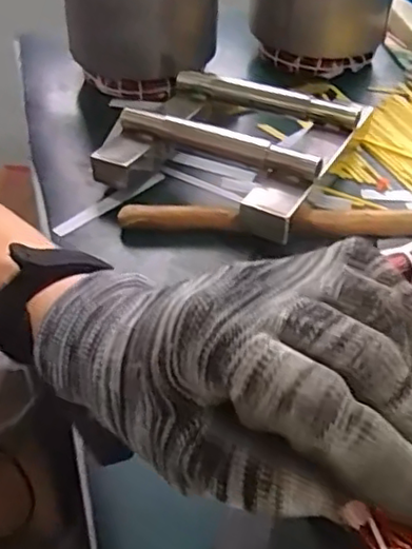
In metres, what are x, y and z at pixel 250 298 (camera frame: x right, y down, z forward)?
(0.013, 0.006, 0.199)

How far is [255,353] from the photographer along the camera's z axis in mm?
183

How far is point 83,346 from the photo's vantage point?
248 millimetres

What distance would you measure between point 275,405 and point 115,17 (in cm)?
51.1

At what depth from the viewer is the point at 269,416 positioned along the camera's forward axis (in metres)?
0.177

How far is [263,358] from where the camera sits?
0.594 ft

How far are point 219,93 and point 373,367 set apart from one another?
1.456 ft

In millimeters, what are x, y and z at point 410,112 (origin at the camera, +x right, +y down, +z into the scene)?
(207, -165, 639)

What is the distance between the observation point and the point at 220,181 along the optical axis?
561 mm

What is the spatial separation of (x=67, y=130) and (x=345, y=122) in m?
0.266

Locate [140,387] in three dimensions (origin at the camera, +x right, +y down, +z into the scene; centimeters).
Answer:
(-2.1, 3.4, 21.3)

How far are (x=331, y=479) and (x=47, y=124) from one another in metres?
0.517

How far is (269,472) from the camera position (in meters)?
0.197

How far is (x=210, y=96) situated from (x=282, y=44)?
0.140m

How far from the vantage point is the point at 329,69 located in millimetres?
677

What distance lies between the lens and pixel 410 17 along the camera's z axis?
74.6 centimetres

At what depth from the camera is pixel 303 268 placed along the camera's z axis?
0.211 metres

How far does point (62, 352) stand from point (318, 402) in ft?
0.385
